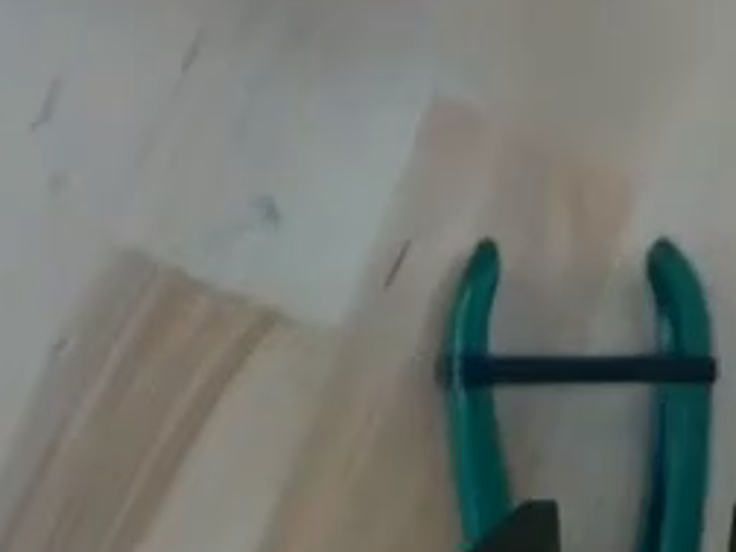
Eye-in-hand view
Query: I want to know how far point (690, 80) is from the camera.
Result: It's 185 mm away.
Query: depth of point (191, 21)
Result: Approximately 180 mm.
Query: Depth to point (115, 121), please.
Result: Roughly 177 mm.
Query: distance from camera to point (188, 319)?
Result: Maybe 174 mm.
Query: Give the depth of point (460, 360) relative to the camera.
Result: Looks like 170 mm.
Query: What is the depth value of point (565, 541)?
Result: I'd estimate 172 mm.
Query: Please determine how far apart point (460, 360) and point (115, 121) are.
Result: About 72 mm apart.
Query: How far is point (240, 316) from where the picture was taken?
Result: Maybe 174 mm.
